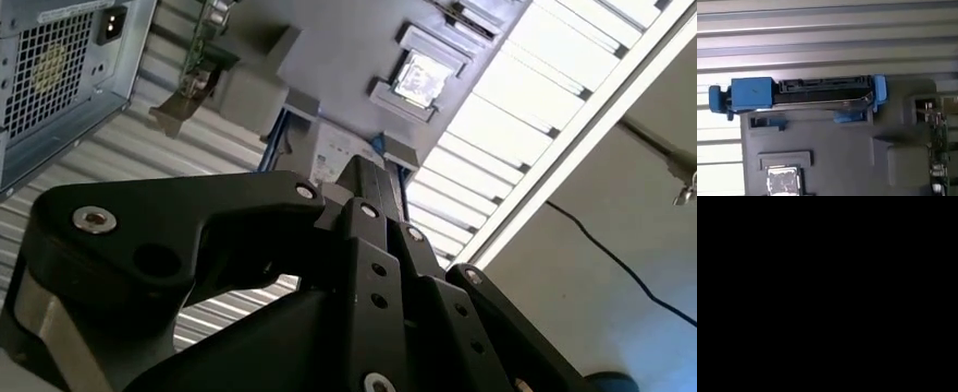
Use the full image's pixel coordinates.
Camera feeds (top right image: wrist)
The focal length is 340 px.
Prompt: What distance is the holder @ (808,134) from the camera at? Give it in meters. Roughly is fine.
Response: 0.37 m

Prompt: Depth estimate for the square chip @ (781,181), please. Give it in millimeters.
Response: 353 mm

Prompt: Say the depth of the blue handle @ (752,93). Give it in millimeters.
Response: 220 mm

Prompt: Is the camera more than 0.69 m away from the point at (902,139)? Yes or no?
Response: no

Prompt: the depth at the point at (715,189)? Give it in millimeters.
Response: 370 mm

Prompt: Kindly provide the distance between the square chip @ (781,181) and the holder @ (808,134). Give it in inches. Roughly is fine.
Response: 2 in

